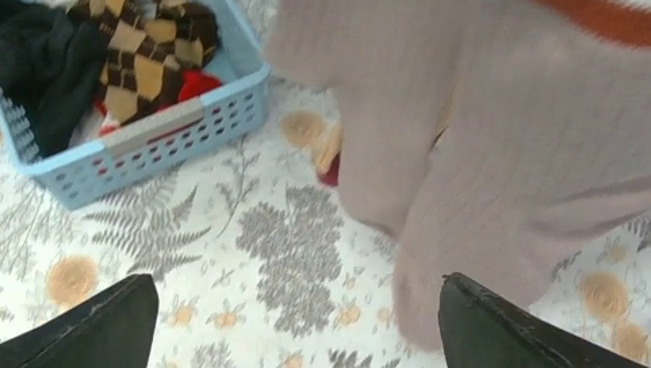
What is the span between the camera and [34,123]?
1.637 feet

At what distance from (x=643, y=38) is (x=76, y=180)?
1.372ft

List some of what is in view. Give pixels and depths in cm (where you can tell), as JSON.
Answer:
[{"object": "tan socks", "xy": [490, 154]}, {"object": "argyle sock", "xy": [152, 18], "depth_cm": 57.1}, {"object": "black sock", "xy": [45, 57], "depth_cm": 51.3}]

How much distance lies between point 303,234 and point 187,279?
4.03 inches

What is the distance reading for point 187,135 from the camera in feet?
1.60

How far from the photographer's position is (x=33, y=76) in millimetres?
496

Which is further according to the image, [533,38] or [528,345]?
[533,38]

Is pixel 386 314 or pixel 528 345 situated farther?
pixel 386 314

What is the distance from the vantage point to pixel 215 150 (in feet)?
1.73

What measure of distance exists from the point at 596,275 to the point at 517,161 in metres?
0.33

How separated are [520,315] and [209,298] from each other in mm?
378

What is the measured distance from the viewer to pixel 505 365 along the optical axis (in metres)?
0.10

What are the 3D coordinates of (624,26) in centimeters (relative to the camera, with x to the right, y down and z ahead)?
(7.2, -3.8, 14.7)

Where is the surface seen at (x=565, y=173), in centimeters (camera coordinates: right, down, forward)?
(7.8, -0.3, 19.5)

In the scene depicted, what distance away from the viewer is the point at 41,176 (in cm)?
43.1

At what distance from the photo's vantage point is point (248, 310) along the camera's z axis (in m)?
0.46

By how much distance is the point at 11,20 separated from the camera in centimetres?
54.7

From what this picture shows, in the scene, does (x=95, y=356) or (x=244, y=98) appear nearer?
(x=95, y=356)
